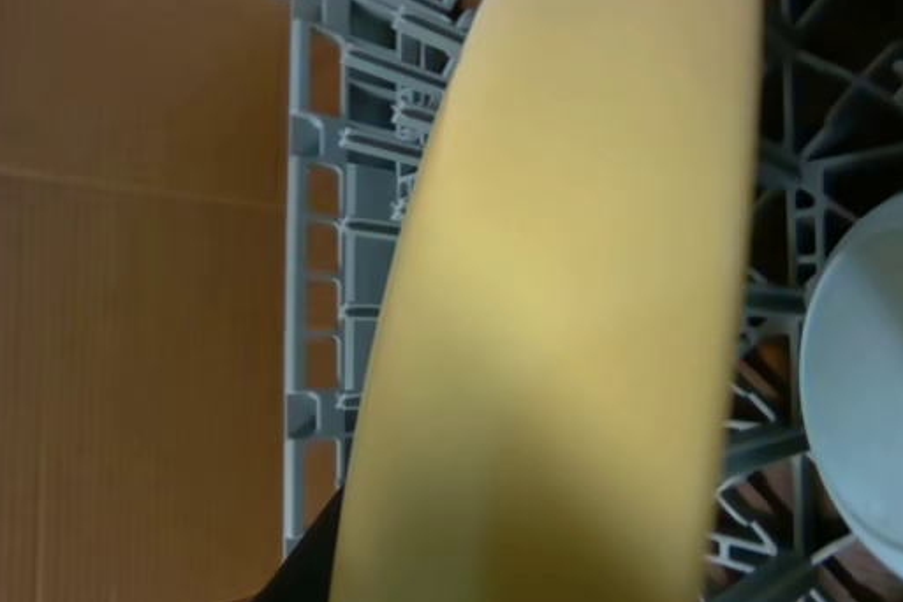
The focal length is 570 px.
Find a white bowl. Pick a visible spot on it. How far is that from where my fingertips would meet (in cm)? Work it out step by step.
Where the fingertips would meet: at (400, 513), depth ≈ 9.5 cm
White bowl: at (884, 324), depth ≈ 14.0 cm
Ahead = object depth - fingertip depth = 14.0 - 9.5 = 4.5 cm
Right of the fingertips ≈ 11.9 cm
Down from the fingertips ≈ -3.0 cm
Straight-line distance = √(ahead² + right² + down²) = √(4.5² + 11.9² + (-3.0)²) = 13.1 cm
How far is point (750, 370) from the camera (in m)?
0.24
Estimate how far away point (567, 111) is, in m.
0.07
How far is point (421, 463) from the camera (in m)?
0.06
